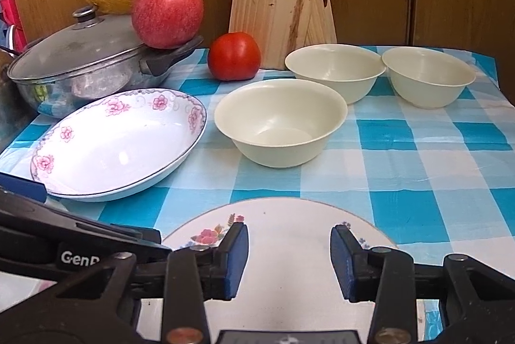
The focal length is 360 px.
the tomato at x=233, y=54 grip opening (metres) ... 0.070
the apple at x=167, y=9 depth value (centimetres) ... 33.9
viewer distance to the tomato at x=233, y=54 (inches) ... 17.4
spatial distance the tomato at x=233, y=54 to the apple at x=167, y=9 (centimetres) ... 12.0
